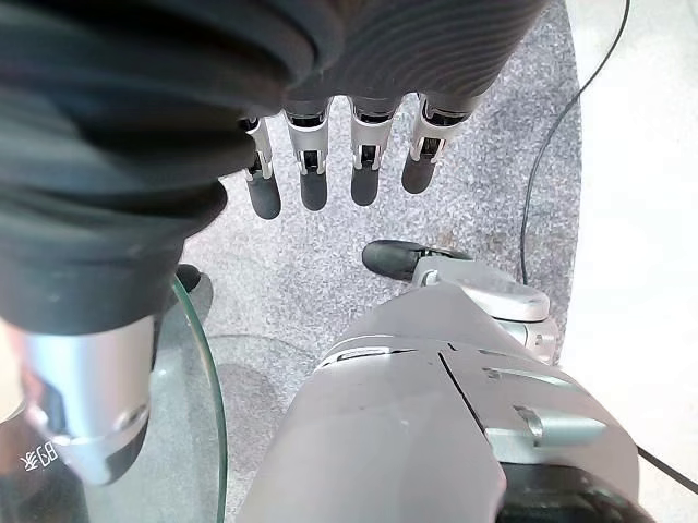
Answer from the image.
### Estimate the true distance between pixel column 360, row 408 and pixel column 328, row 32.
Estimated: 3.8 inches.

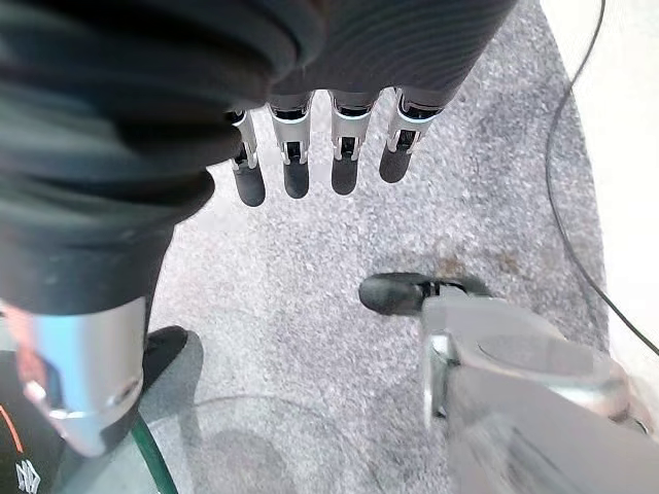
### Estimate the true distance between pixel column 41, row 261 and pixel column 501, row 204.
Estimated: 23.1 inches.

